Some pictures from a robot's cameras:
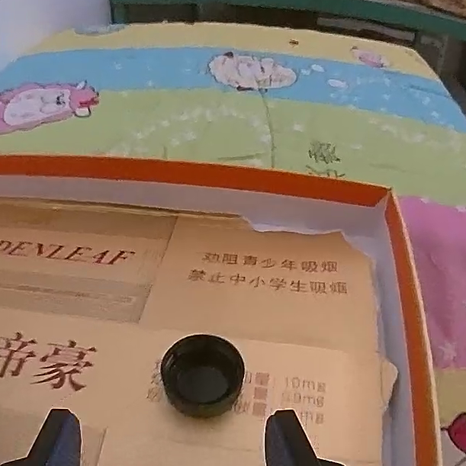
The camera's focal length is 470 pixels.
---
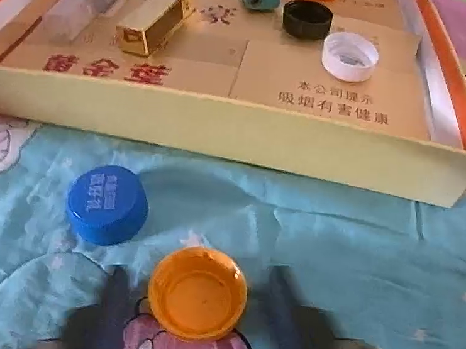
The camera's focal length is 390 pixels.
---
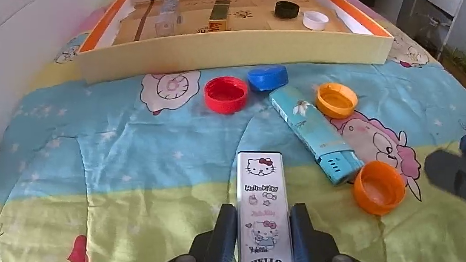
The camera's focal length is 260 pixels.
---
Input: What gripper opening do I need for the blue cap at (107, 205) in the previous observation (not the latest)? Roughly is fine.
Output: 3 cm.
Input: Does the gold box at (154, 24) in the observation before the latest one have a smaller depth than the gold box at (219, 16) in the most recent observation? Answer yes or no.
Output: Yes.
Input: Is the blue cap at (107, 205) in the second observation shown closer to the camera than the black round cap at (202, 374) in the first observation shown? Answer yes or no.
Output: Yes.
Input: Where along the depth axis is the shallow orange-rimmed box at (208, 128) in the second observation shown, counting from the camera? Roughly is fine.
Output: 15 cm.
